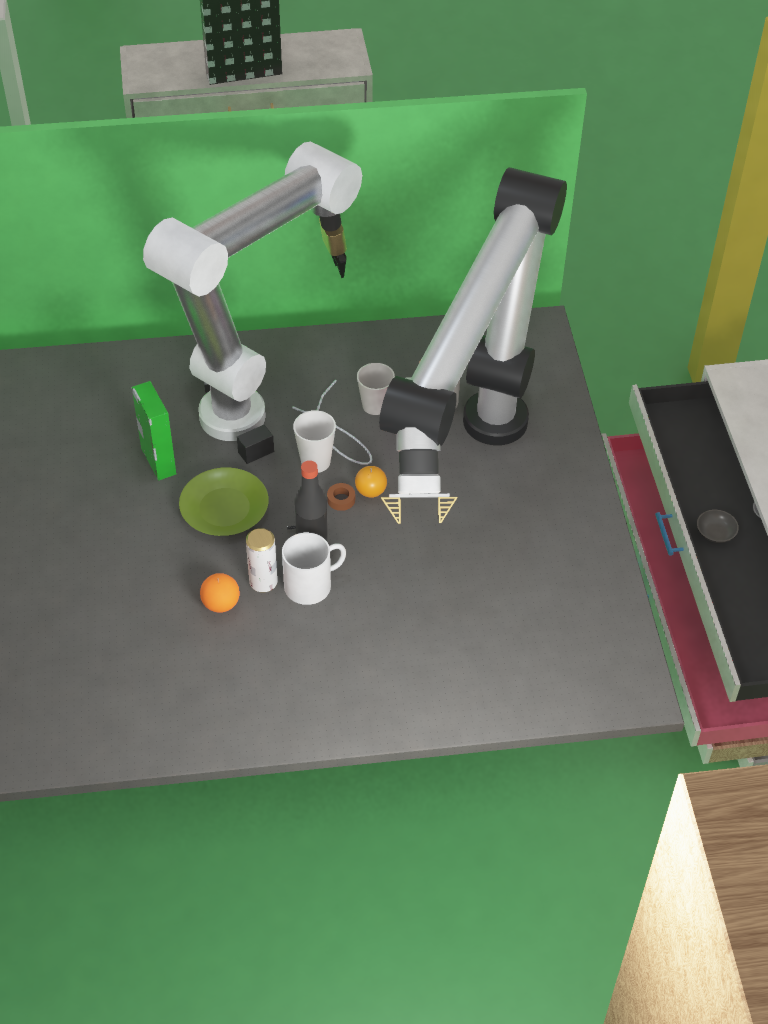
(1) What's the camera depth reading for the can at 261,560?
Solution: 2.91 m
(2) Is the mug at 308,567 less than 2.3 m away from where the picture was taken?
Solution: No
(3) Tell me how far into the scene the plate at 223,501 sits, measured from the camera.
Solution: 3.13 m
(4) I'd like to know the distance between the can at 261,560 and the block at 255,444.
Solution: 0.34 m
(5) Can you tell me which is farther away, the surface at 308,679 or the surface at 751,634?
Solution: The surface at 751,634
